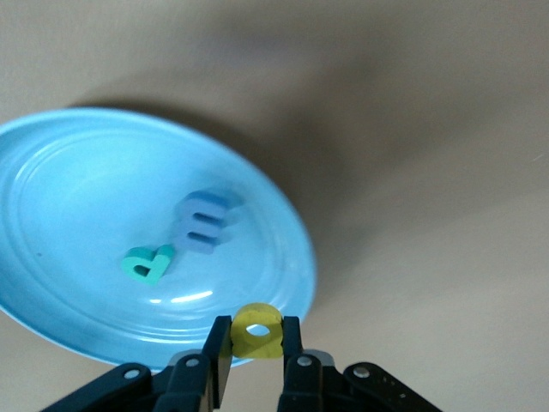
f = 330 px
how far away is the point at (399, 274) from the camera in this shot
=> 0.22 m
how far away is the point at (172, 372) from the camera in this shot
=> 0.11 m
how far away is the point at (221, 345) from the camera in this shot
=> 0.14 m
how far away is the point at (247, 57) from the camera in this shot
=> 0.15 m
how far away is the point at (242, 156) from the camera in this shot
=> 0.17 m
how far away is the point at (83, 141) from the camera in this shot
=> 0.16 m
